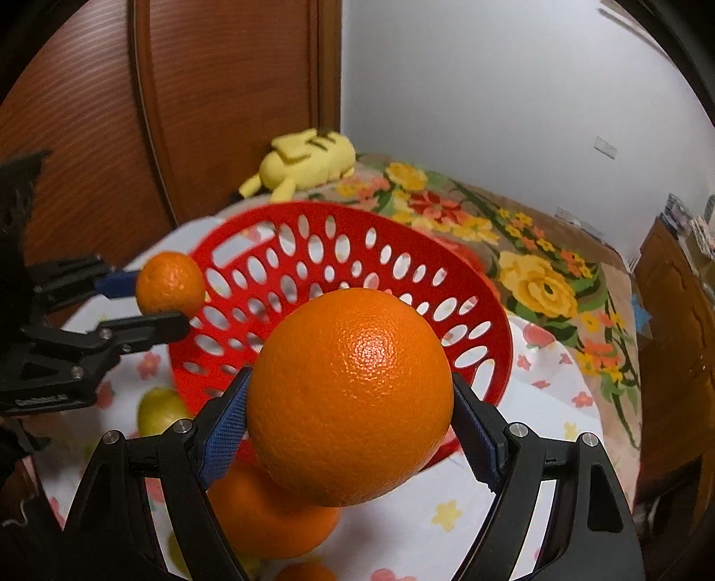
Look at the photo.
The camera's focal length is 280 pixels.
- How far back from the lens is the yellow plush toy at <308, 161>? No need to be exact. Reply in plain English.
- The camera depth at the yellow plush toy at <308, 161> is 87 centimeters.
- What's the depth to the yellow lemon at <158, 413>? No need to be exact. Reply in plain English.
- The camera depth at the yellow lemon at <158, 413> is 15 centimeters.
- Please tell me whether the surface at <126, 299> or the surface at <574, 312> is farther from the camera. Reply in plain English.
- Seen from the camera, of the surface at <126, 299> and the surface at <574, 312> the further one is the surface at <574, 312>.
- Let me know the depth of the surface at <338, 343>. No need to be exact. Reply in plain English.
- The range from the camera to the surface at <338, 343> is 8 centimeters.
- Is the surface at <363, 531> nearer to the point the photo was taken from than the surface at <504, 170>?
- Yes
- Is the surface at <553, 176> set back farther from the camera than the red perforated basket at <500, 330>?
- Yes
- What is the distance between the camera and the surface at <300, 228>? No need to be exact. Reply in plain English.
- The range from the camera to the surface at <300, 228> is 27 centimeters.
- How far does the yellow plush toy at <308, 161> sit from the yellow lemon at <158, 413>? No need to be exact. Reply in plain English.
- The real-world distance between the yellow lemon at <158, 413> and the yellow plush toy at <308, 161> is approximately 91 centimeters.
